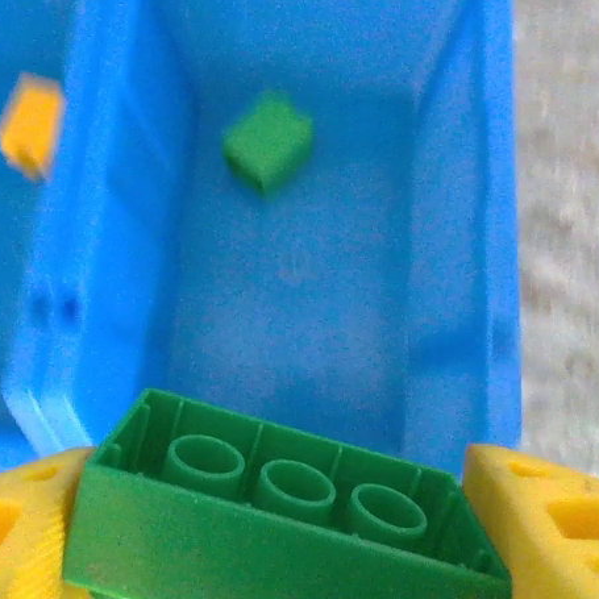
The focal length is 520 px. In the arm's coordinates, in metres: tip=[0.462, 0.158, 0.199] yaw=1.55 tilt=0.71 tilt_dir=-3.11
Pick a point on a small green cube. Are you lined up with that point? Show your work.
Small green cube: at (267, 141)
Spot straight below the gripper: (282, 478)
Gap right in the image ≈ -0.011 m
Gap up in the image ≈ 0.150 m
Image right, in the arm's axes = (cos(yaw), sin(yaw)) = (cos(1.55), sin(1.55)) = (0.021, 1.000)
Image up, in the arm's axes = (-sin(yaw), cos(yaw)) = (-1.000, 0.021)
Move = gap right × image right + gap up × image up = -0.011 × (0.021, 1.000) + 0.150 × (-1.000, 0.021) = (-0.150, -0.008) m
Target = tip + move = (0.462, 0.158) + (-0.150, -0.008) = (0.312, 0.150) m
Distance to move = √((-0.150)² + (-0.008)²) = 0.150 m
Lined up (within 0.02 m)? 0.150 ≥ 0.02, so no
